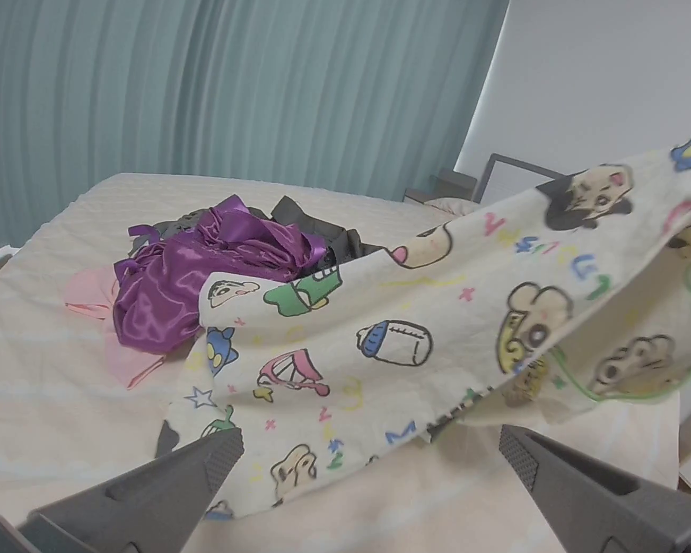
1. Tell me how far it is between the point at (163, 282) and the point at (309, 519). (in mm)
I get 241 millimeters.
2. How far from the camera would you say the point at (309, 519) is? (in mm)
Looks like 144 millimeters.
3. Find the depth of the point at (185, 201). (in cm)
Roughly 67.7 centimeters from the viewpoint.
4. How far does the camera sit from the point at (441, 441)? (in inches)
Close to 8.7 inches.
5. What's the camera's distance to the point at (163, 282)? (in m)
Looks like 0.245 meters.
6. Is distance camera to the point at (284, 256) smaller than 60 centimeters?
yep
